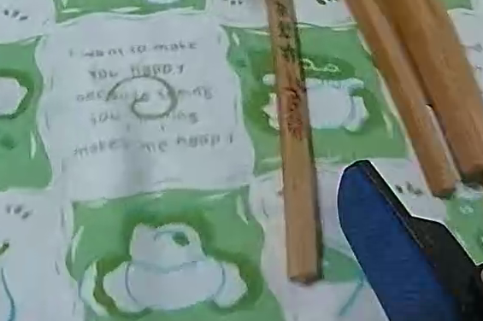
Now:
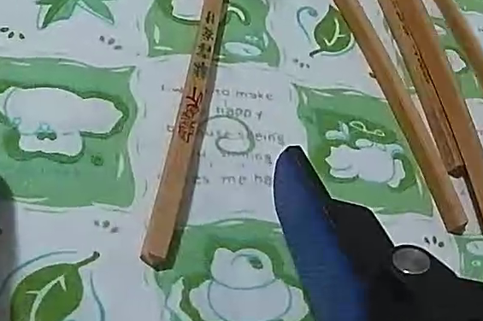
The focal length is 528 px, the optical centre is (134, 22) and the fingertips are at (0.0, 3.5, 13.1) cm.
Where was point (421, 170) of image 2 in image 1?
[392, 105]
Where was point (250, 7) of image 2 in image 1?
out of view
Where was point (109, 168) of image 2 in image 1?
[22, 150]
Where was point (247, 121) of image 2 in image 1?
[167, 78]
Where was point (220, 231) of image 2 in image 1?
[140, 206]
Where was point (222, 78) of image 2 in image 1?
[138, 33]
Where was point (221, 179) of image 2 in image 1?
[139, 148]
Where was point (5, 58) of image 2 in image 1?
out of view
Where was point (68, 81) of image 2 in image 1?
out of view
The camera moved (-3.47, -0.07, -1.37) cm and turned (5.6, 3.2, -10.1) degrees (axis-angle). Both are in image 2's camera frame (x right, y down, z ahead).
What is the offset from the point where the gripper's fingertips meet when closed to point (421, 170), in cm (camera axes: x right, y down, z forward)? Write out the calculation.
In image 1: (392, 105)
Lens distortion: too large to triangulate
Depth by eye ~ 14.2 cm
Right of the camera ~ 9.0 cm
Down from the camera ~ 4.6 cm
Offset = (right, down, depth) - fingertips = (9.0, 4.6, 14.2) - (0.0, 3.5, 13.1) = (9.0, 1.1, 1.1) cm
Is that point where the fingertips would close? no
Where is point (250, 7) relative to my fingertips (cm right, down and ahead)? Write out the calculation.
In image 1: out of view, so can't triangulate
Depth by eye ~ 17.7 cm
Right of the camera = (x - centre x) * depth / focal length = (250 - 134) * 17.7 / 528 = 3.9 cm
Down from the camera = (y - centre y) * depth / focal length = (7 - 22) * 17.7 / 528 = -0.5 cm
Offset = (right, down, depth) - fingertips = (3.9, -0.5, 17.7) - (0.0, 3.5, 13.1) = (3.9, -4.0, 4.6) cm
Is that point where the fingertips would close? no
